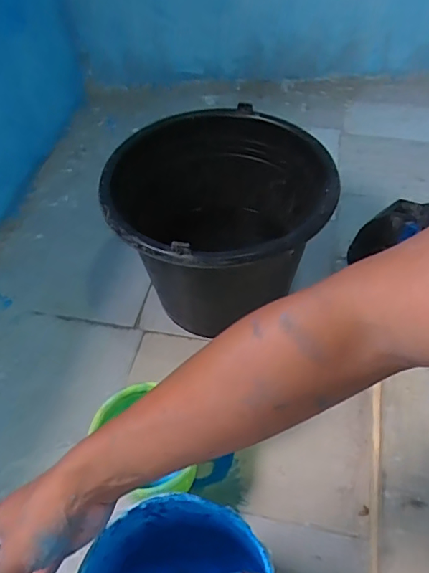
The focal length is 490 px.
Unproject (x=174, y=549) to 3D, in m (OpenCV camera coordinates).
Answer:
(-0.045, 0.297, 0.558)

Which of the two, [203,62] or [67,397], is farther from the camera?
[203,62]

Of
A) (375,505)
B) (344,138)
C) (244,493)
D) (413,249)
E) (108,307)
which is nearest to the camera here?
(413,249)

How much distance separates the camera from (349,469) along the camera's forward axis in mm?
672

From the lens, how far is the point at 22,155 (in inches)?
40.79

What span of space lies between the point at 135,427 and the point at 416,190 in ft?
2.914

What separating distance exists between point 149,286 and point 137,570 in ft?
1.483

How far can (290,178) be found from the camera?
2.667ft

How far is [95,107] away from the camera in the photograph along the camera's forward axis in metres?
1.273

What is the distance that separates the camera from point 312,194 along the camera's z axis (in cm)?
80.1

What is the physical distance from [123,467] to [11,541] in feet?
0.306

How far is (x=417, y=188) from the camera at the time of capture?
3.407 feet

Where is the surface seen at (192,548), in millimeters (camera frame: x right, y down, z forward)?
(-25, 297, 559)

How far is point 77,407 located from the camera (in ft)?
2.478

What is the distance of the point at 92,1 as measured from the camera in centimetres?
119.6

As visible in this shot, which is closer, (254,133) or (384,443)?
(384,443)

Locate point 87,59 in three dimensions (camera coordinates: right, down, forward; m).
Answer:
(-0.339, -0.603, 1.277)

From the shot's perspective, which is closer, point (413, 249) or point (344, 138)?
point (413, 249)

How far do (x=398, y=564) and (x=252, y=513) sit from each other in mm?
186

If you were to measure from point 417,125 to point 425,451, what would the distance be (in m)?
0.861

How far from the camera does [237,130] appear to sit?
805 mm

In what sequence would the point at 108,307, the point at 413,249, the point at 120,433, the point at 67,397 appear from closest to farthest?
the point at 413,249
the point at 120,433
the point at 67,397
the point at 108,307

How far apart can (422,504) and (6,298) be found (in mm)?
737
